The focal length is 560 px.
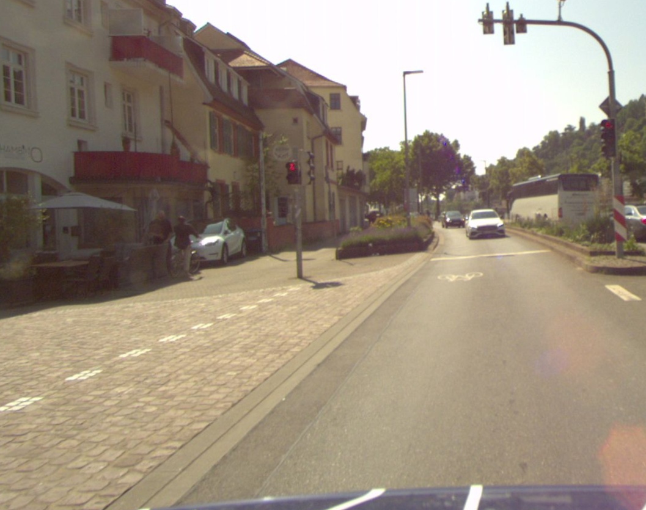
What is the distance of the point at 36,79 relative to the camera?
1943 centimetres

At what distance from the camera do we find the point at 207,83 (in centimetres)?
2736

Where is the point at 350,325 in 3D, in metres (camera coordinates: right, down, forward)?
(0.48, 1.02, 8.41)

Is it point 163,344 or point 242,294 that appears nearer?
point 163,344

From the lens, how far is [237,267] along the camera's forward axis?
20.6 metres

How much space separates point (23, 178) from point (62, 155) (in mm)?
1406

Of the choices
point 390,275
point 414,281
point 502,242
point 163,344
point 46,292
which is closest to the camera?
point 163,344

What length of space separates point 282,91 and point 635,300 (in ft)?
98.1

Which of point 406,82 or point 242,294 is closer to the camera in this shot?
point 242,294

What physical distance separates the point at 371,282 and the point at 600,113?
6487 mm

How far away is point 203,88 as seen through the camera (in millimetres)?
26666

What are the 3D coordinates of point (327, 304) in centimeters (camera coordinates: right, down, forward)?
(19, 88, 1050)

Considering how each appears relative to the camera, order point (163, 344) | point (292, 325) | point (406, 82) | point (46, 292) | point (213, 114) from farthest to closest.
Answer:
point (213, 114)
point (406, 82)
point (46, 292)
point (292, 325)
point (163, 344)

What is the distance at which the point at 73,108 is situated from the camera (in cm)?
2145

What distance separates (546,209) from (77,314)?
88.0 ft

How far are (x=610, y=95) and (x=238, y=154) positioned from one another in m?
22.9

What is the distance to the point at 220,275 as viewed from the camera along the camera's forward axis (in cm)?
1840

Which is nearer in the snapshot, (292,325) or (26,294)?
(292,325)

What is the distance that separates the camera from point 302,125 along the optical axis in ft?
114

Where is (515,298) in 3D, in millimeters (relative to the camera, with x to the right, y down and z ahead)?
(3293, 782, 9092)

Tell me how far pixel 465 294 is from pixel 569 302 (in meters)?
2.13

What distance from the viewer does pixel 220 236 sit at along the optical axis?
21.1 metres

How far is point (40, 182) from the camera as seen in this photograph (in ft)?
65.0
